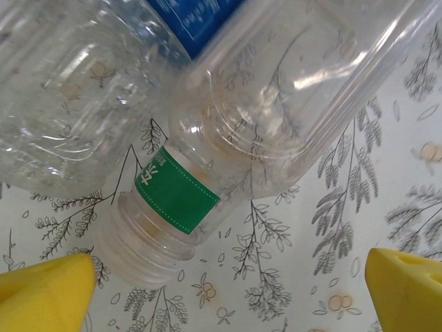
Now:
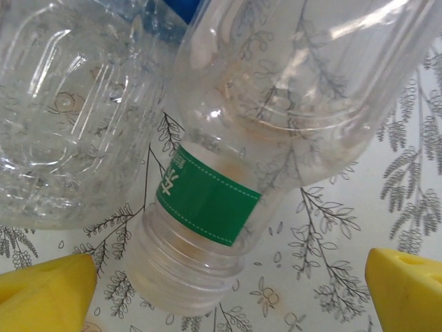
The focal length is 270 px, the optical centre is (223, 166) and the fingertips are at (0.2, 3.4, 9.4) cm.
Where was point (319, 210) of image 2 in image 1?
[262, 224]
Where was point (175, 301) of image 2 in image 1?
[132, 272]
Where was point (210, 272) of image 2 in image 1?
[167, 253]
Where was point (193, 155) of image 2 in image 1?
[173, 157]
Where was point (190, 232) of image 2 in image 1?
[158, 217]
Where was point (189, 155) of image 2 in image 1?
[170, 156]
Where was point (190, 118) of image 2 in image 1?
[174, 127]
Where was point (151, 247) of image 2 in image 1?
[122, 223]
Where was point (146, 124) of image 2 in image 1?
[137, 125]
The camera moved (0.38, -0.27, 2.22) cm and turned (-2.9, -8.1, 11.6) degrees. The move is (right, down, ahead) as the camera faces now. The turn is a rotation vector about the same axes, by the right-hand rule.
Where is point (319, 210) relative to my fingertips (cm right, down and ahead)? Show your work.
In image 1: (262, 224)
Lens distortion: small
With the camera's turn undone = (262, 224) rotated by (2.9, 8.1, -11.6) degrees = (311, 198)
Disparity in y = 198 - 210 = -12 px
Pixels from centre = 198 - 166 = 32 px
Depth = (focal length · move down - pixels from centre · move ahead) / disparity = (270 · (-0.27) - 32 · 2.22) / (-12) = (-72.9 - 71.04) / (-12) = -143.94 / (-12) = 12.0 cm
Right of the camera = (x - centre x) · depth / focal length = (319 - 223) · 12.0 / 270 = 4.3 cm
Down from the camera = (y - centre y) · depth / focal length = (210 - 166) · 12.0 / 270 = 2.0 cm
From the fingertips = (right, down, depth) - fingertips = (4.3, 2.0, 12.0) - (0.2, 3.4, 9.4) = (4.1, -1.4, 2.6) cm
Between the fingers? no
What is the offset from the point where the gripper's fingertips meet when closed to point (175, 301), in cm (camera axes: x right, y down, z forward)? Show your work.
In image 1: (132, 272)
Lens distortion: small
With the camera's turn undone = (132, 272) rotated by (2.9, 8.1, -11.6) degrees = (194, 265)
Disparity in y = 265 - 301 = -36 px
Pixels from centre = 265 - 166 = 99 px
Depth = (focal length · move down - pixels from centre · move ahead) / disparity = (270 · (-0.27) - 99 · 2.22) / (-36) = (-72.9 - 219.78) / (-36) = -292.68 / (-36) = 8.1 cm
Right of the camera = (x - centre x) · depth / focal length = (175 - 223) · 8.1 / 270 = -1.4 cm
Down from the camera = (y - centre y) · depth / focal length = (301 - 166) · 8.1 / 270 = 4.0 cm
From the fingertips = (right, down, depth) - fingertips = (-1.4, 4.0, 8.1) - (0.2, 3.4, 9.4) = (-1.6, 0.6, -1.3) cm
Between the fingers? yes
